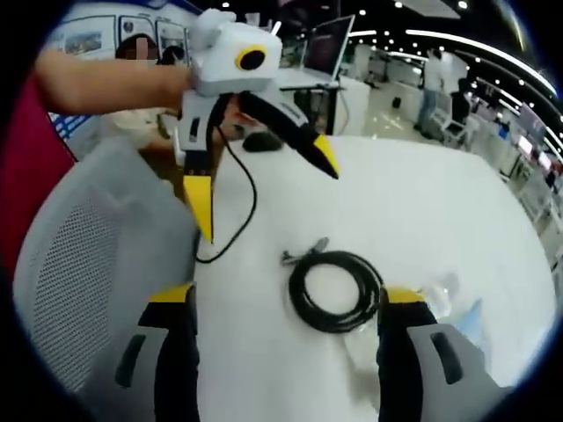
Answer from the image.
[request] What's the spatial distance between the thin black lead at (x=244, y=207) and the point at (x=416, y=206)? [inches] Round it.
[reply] 13 in
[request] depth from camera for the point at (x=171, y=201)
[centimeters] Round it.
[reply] 22 cm, roughly.
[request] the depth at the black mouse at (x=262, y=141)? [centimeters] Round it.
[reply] Depth: 42 cm.
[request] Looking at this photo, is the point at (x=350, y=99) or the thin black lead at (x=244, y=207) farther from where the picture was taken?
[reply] That would be the point at (x=350, y=99).
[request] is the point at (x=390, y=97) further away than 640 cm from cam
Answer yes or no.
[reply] No.
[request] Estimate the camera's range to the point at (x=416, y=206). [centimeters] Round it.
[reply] It's about 30 cm away.
